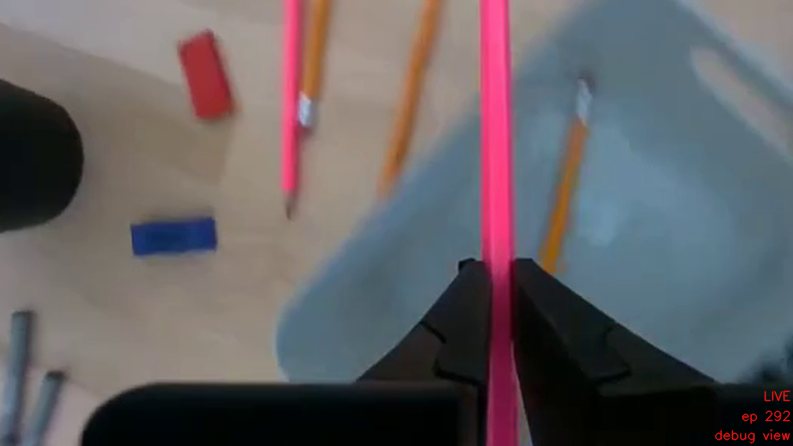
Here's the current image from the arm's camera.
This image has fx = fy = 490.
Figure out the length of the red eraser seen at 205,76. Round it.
My estimate is 5 centimetres.
